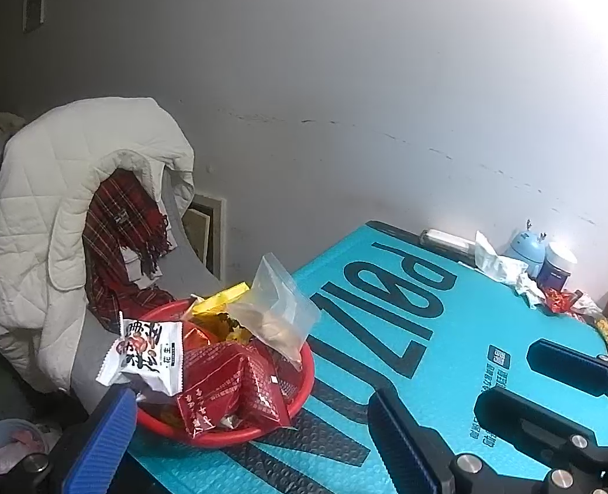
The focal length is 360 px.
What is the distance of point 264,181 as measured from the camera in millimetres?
955

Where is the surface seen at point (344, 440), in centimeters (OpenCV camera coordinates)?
(4.2, 17.5, 29.5)

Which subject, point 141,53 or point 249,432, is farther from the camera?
point 141,53

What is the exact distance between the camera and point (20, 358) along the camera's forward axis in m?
0.63

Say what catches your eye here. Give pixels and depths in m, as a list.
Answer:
- red plaid scarf (125, 227): 0.773 m
- red basin (218, 435): 0.222 m
- pink bin (8, 446): 0.583 m
- blue figurine (525, 247): 0.618 m
- white quilted jacket (64, 203): 0.609 m
- white peanut packet (148, 352): 0.249 m

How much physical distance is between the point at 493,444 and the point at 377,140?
642 mm

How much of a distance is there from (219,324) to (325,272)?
270 mm

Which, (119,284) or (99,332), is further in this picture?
(119,284)

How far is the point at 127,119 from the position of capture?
75.3cm

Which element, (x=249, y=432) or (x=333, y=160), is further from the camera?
(x=333, y=160)

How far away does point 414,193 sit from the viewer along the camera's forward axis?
0.77 meters

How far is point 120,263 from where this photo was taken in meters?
0.77

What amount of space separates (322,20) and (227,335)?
74.7 centimetres

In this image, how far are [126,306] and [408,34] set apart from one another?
882 mm

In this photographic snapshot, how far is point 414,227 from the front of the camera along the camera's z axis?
0.80 meters

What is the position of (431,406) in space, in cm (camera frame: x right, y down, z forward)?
(14.5, 16.7, 34.8)

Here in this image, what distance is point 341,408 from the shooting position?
0.33 m

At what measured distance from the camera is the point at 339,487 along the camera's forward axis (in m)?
0.25
